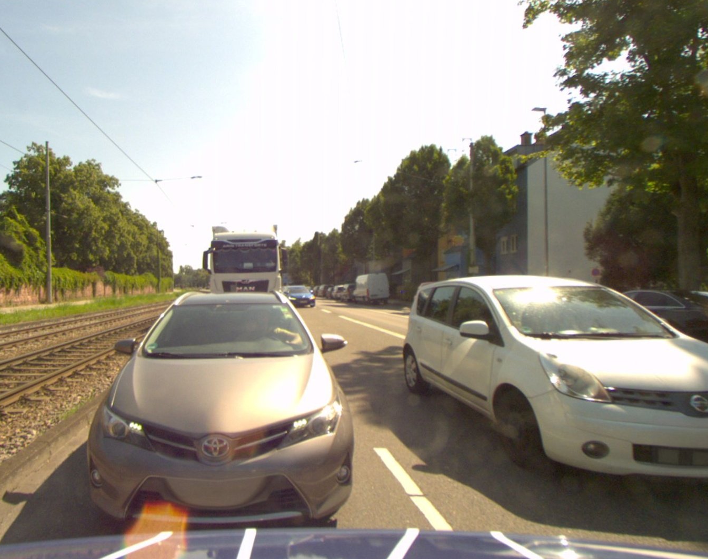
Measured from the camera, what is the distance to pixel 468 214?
34.7 metres

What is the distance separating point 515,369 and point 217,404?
2.65 metres

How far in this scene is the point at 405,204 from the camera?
137ft

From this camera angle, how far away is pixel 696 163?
16.2 metres

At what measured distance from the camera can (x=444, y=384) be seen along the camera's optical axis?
5539 mm

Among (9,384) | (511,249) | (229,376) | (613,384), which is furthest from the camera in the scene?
(511,249)

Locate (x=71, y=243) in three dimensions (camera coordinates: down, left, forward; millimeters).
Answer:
(-3781, 29187, 44460)

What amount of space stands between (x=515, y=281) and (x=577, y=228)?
489 centimetres

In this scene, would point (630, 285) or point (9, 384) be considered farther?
point (630, 285)

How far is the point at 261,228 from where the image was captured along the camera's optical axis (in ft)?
58.2

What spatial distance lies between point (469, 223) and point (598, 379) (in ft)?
104

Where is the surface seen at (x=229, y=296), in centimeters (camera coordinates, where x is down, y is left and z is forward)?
(61, 442, 1599)

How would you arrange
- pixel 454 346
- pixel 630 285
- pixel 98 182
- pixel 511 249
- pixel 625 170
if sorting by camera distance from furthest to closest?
1. pixel 98 182
2. pixel 511 249
3. pixel 630 285
4. pixel 625 170
5. pixel 454 346

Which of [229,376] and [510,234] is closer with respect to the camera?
[229,376]

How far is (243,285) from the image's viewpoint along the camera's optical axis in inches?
616

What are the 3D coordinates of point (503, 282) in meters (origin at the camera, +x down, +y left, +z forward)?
(0.24, -9.98, 37.35)

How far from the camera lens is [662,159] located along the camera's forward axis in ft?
55.9

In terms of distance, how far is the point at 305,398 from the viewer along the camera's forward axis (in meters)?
3.24

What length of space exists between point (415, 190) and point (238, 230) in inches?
1041

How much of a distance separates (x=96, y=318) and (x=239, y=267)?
883 cm

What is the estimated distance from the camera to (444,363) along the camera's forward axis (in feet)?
18.2

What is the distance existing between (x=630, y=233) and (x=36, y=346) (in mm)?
22543

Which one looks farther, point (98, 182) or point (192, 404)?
point (98, 182)
